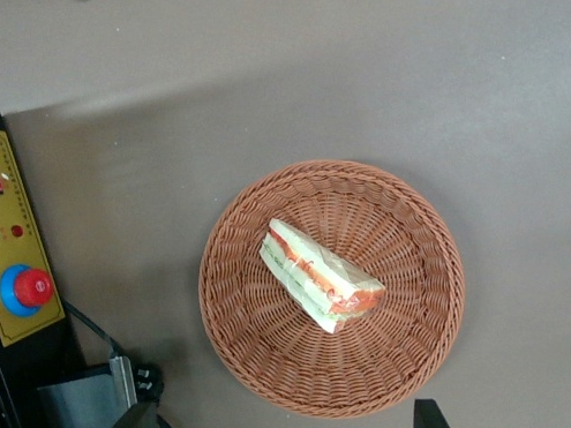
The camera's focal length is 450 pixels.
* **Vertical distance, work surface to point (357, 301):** 122 millimetres
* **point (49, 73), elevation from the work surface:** 0 millimetres
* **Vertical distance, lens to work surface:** 531 millimetres
